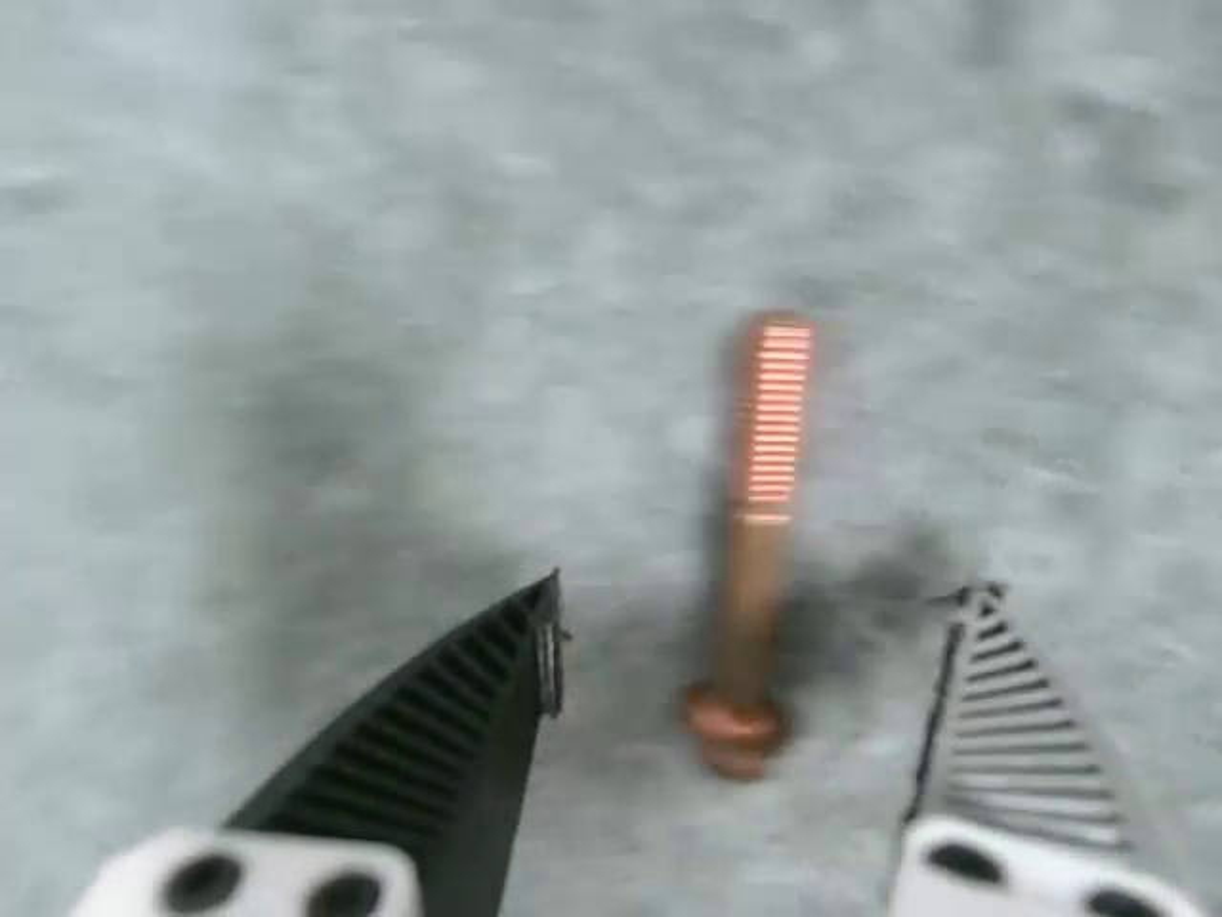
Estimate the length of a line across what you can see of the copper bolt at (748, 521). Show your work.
Physical size ≈ 7.8 cm
Opposite edges: (730, 776), (764, 317)
Size in pixels = sqrt((764 - 730)^2 + (776 - 317)^2) = 460 px
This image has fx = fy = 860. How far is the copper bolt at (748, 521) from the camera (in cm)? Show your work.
Distance = focal length * physical size / size in pixels = 860 * 7.8 / 460 = 14.6 cm
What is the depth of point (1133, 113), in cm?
10.2
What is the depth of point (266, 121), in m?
0.148
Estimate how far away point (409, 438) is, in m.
0.159
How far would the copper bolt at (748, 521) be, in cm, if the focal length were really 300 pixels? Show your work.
Distance = focal length * physical size / size in pixels = 300 * 7.8 / 460 = 5.1 cm
